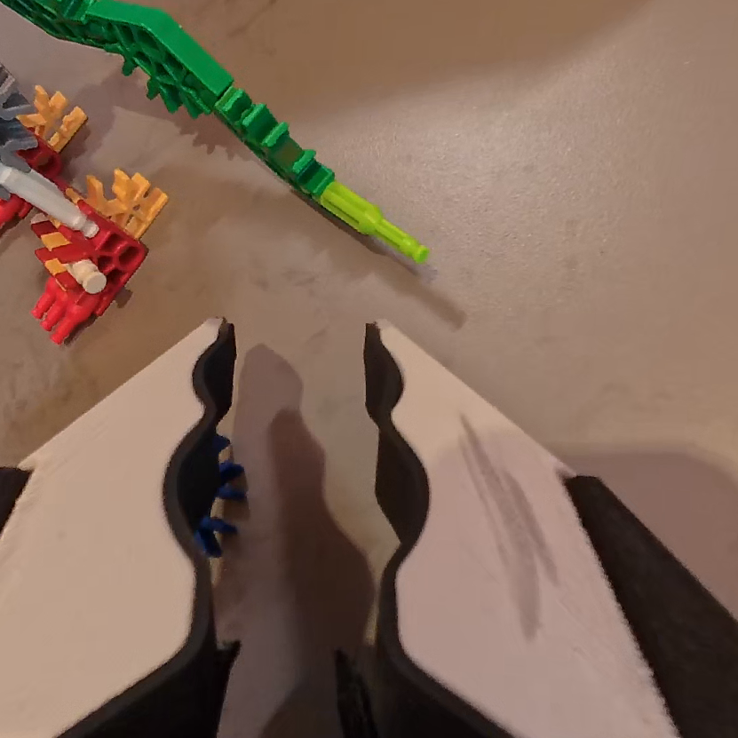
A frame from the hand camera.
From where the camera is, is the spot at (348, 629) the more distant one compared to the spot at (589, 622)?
yes
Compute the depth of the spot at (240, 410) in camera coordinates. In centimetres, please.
16.7 cm
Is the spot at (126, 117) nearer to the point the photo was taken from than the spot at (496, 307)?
no
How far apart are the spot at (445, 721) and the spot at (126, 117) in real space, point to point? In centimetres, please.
19.9 cm
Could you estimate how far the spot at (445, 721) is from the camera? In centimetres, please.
6.8 cm
